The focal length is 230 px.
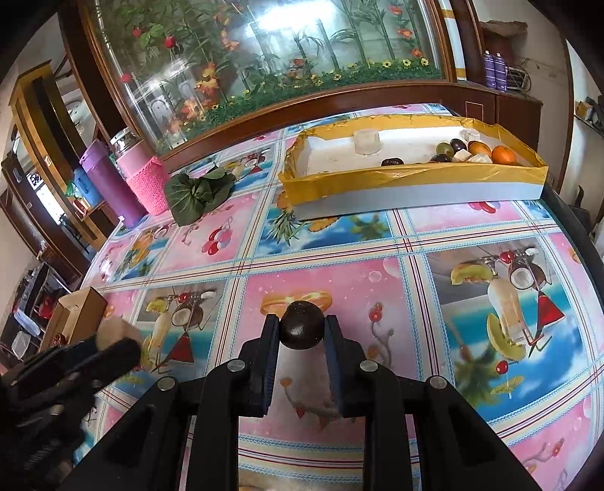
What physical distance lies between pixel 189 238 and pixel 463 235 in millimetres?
307

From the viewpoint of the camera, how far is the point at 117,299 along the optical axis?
0.253 metres

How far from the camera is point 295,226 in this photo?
227 millimetres

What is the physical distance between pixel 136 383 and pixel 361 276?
22.4 centimetres

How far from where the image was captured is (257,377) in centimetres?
7.4

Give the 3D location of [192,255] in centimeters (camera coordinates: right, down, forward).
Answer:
(-12.4, -0.6, 25.2)

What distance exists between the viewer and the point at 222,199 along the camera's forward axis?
12.50 inches

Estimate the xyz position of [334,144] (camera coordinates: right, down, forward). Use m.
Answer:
(0.055, -0.177, 0.318)

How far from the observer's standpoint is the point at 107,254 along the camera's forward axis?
0.390 metres

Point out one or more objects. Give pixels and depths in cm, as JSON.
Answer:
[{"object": "dark brown round fruit", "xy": [302, 324], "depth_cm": 11.4}, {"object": "patterned fruit cloth", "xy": [377, 241], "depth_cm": 18.2}, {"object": "yellow-rimmed white tray", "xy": [415, 181], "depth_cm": 16.8}]

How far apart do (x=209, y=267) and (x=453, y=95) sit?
52.54 inches

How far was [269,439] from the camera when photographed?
4.20 inches

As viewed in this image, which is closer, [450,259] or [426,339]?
[426,339]

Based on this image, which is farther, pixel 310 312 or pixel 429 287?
pixel 429 287

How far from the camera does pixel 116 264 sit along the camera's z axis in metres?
0.329

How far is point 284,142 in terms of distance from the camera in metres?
0.383

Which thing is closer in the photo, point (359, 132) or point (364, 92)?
point (359, 132)

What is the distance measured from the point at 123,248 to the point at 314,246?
39.7 centimetres
